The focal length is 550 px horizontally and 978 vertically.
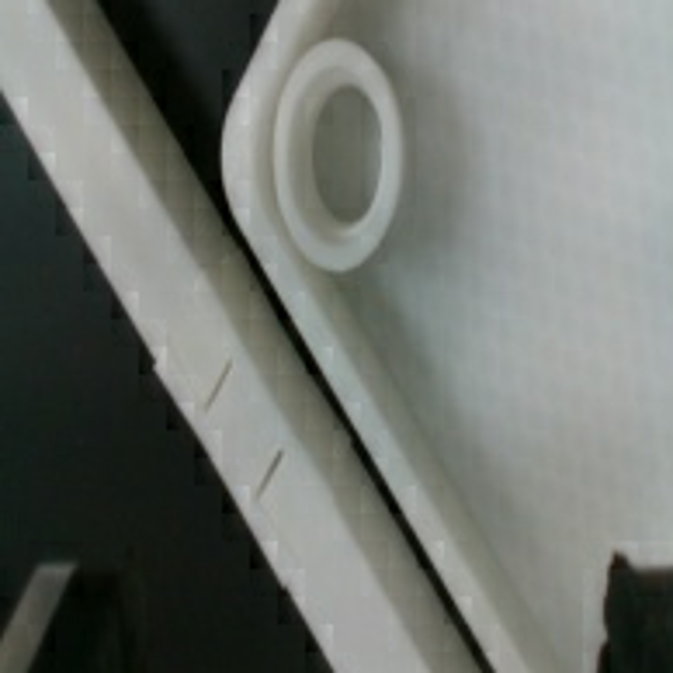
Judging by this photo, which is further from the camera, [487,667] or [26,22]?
[487,667]

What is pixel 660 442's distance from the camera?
0.517 ft

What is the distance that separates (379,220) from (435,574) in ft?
0.232

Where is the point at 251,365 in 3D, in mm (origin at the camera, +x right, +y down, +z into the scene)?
(-23, 5, 151)

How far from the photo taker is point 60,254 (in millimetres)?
187

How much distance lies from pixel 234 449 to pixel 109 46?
0.080m

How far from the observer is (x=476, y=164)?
0.158m

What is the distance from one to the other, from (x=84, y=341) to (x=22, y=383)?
0.027 m

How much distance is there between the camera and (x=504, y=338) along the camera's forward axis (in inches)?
6.39

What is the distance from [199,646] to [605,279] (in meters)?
0.148

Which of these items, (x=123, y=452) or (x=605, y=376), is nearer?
(x=605, y=376)

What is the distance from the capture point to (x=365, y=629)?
152 millimetres

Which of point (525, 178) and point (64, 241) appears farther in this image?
point (64, 241)

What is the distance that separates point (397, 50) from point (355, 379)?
2.21 inches

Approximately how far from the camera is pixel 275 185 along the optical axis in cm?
14.3

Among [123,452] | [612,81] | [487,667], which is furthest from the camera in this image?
[123,452]

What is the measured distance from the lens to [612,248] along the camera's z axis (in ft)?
0.506

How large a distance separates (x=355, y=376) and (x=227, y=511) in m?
0.064

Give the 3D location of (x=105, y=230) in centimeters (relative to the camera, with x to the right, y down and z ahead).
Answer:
(-6.4, -1.7, 15.3)

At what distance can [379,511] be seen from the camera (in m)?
0.168

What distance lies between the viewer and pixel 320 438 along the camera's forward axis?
0.161 meters

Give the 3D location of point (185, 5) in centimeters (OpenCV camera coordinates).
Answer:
(-4.7, -5.8, 17.0)

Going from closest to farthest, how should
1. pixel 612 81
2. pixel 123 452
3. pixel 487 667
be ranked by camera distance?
pixel 612 81 → pixel 487 667 → pixel 123 452
